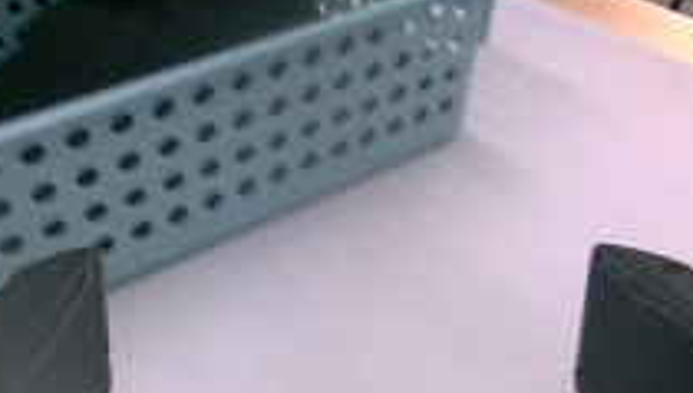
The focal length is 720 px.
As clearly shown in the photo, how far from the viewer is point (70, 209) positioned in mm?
235

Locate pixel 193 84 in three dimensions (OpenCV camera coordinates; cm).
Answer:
(-5.1, -3.7, 23.5)

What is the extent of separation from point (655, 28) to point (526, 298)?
0.958 feet

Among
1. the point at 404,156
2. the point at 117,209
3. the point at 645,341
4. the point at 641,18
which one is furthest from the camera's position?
the point at 641,18

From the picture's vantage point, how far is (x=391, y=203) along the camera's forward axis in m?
0.313

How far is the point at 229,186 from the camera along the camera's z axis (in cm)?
27.4

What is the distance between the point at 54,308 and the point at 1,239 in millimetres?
167

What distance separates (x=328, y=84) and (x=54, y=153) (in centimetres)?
10.4

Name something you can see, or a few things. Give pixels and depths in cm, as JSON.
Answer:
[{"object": "basket", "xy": [127, 166], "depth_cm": 24.3}, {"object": "cloth", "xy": [127, 18], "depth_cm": 38.5}]

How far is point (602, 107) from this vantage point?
0.377m

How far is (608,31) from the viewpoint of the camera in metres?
0.445

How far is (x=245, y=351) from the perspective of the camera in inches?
9.71

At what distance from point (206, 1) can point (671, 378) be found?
14.11 inches

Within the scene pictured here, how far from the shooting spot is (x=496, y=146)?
34.7cm

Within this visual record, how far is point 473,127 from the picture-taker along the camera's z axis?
360 millimetres

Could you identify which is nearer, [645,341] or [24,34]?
[645,341]

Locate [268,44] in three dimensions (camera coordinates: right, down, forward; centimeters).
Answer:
(-2.7, -5.1, 24.5)

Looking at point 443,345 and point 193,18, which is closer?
point 443,345
